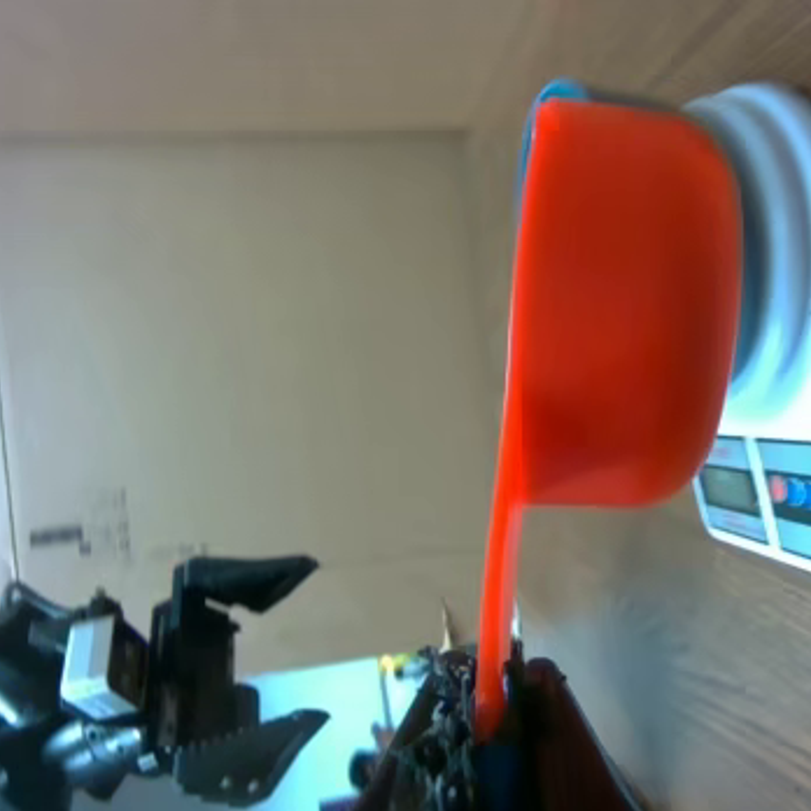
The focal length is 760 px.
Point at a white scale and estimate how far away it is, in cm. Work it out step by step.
Position in the image: (793, 485)
Opposite edges: (743, 87), (805, 570)
Apparent size = sqrt((805 - 743)**2 + (570 - 87)**2) = 487 px
Actual size ~ 21.3 cm
Depth = focal length * actual size / apparent size = 760 * 21.3 / 487 = 33.2 cm
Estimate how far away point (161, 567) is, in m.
1.014
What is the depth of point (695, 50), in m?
0.418
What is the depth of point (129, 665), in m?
0.413
